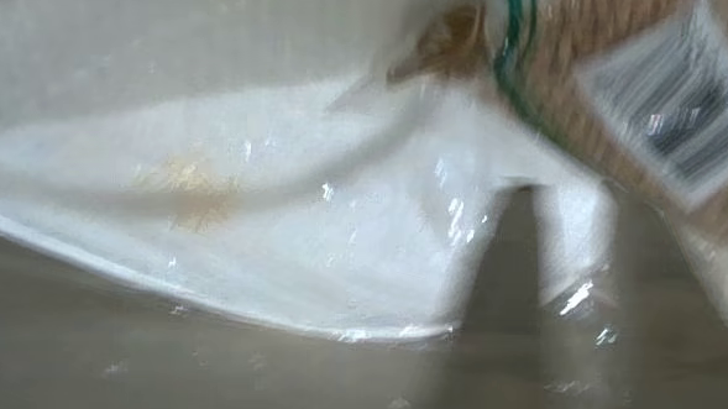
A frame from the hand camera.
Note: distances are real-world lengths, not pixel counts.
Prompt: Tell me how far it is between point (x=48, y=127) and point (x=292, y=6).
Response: 6.7 cm

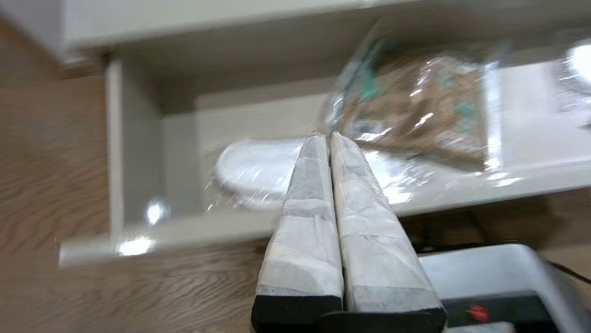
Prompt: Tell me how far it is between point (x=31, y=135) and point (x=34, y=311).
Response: 53.7 cm

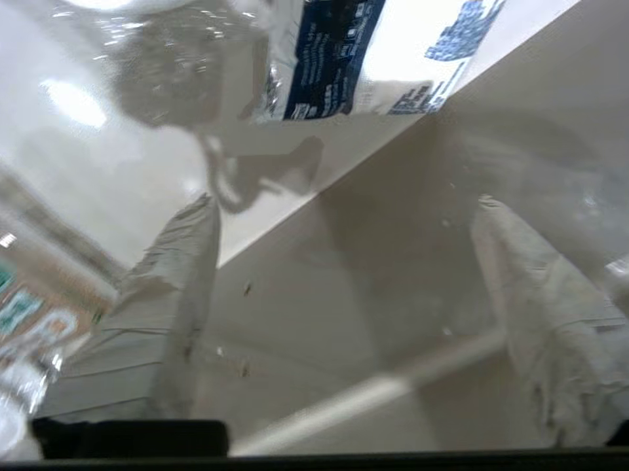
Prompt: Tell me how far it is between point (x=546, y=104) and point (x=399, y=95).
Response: 8.5 cm

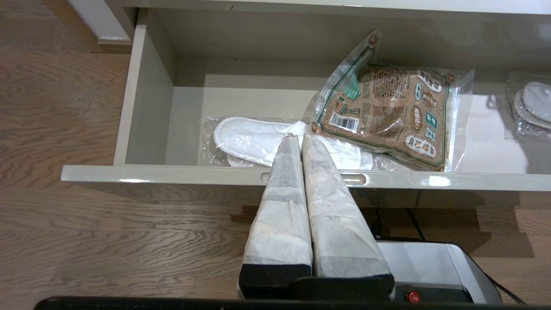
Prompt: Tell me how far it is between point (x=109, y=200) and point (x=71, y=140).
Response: 28.2 cm

